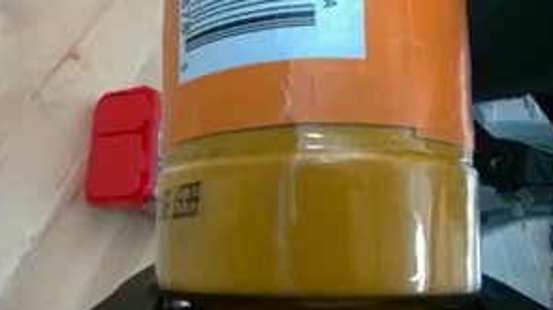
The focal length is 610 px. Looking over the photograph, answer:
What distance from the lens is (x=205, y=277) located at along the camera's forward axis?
7.5cm

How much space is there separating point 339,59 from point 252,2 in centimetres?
1.3

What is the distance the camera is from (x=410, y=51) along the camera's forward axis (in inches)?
3.02

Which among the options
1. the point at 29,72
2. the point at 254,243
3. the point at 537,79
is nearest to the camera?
the point at 254,243

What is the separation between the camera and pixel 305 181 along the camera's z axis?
7.2cm

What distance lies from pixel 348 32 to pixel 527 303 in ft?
0.154

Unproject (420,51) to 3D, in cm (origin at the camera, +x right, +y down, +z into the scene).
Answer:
(1.8, -1.3, 7.7)

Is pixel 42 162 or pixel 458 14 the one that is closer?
pixel 458 14

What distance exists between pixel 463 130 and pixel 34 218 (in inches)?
10.73

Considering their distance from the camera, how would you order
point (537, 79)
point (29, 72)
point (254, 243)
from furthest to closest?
point (29, 72) > point (537, 79) > point (254, 243)

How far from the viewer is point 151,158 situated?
322mm

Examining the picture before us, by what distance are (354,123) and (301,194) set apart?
0.011m

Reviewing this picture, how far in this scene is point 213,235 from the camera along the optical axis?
0.075m

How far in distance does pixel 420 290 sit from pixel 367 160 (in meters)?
0.016

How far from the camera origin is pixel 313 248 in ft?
0.231

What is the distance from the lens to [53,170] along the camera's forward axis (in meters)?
0.320

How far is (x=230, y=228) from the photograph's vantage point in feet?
0.242

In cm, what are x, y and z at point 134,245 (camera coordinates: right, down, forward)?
(-8.7, 5.5, 36.6)

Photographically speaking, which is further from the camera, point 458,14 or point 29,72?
point 29,72

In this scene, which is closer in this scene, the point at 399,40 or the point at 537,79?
the point at 399,40

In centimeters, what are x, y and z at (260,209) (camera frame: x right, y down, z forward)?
(-0.2, 0.7, 7.3)

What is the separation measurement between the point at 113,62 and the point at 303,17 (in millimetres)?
310

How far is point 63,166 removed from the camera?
0.325 meters
